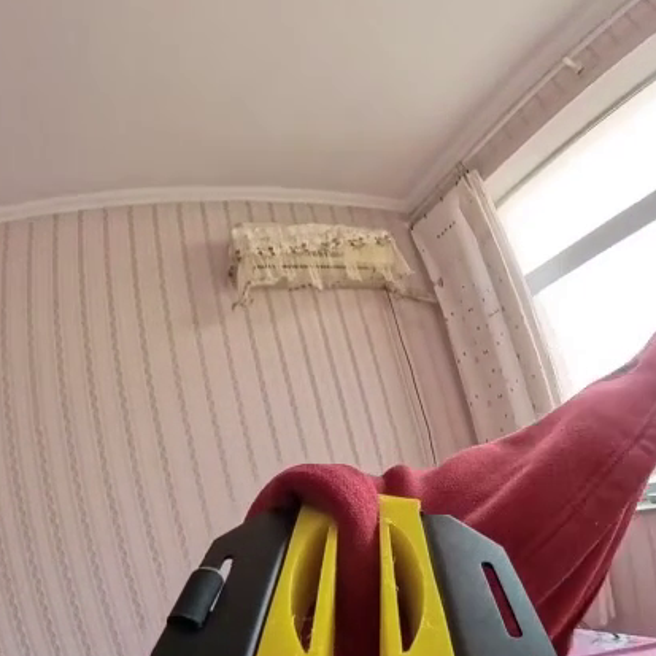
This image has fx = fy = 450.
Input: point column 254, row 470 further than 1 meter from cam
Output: Yes
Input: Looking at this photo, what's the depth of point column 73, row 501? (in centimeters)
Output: It's about 175 centimeters away.
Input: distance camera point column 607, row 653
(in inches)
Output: Estimated at 45 inches.
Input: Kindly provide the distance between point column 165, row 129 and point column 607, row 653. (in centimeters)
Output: approx 318 centimeters
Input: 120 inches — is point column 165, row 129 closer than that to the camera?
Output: Yes
